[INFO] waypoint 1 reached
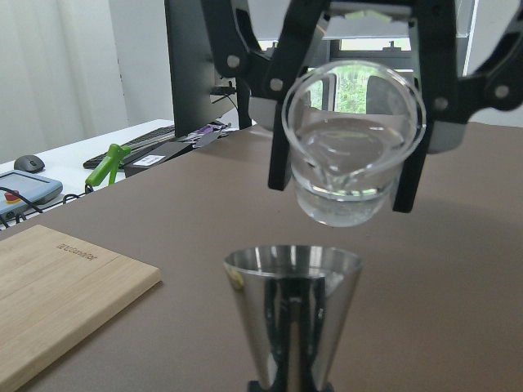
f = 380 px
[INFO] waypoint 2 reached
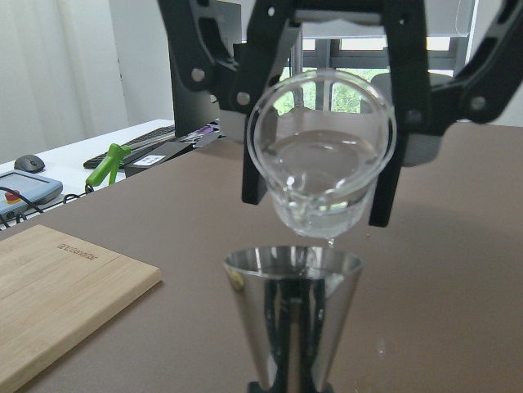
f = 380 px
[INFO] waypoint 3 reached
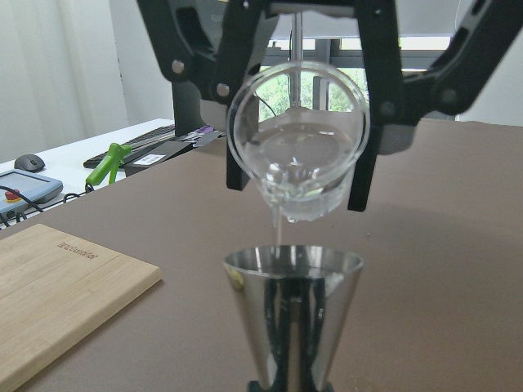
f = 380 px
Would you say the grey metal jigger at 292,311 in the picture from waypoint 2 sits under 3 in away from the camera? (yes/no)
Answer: No
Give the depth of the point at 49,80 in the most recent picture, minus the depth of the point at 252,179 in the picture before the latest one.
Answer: 86.4 in
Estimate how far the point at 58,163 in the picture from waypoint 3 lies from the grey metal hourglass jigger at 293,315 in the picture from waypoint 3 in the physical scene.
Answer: 49.0 in
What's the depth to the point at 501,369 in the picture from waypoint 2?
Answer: 12.6 in
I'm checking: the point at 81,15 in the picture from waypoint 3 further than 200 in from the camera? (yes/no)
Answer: No
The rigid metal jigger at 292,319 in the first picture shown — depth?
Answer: 4.3 in
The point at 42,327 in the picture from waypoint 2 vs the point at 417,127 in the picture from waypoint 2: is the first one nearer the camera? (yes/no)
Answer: No
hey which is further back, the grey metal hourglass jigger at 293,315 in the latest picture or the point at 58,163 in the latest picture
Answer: The point at 58,163 in the latest picture
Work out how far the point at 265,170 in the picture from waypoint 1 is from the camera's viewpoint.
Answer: 31.0 in
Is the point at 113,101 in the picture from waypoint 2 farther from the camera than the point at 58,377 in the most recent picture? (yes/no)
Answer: Yes
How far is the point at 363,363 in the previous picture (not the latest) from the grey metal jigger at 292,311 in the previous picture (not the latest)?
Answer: 10.3 in
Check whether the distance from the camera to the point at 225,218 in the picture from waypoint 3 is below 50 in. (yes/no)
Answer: Yes
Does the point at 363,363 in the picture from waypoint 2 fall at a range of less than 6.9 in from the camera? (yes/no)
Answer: No
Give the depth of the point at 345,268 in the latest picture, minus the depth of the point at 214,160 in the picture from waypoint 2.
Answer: -28.9 in
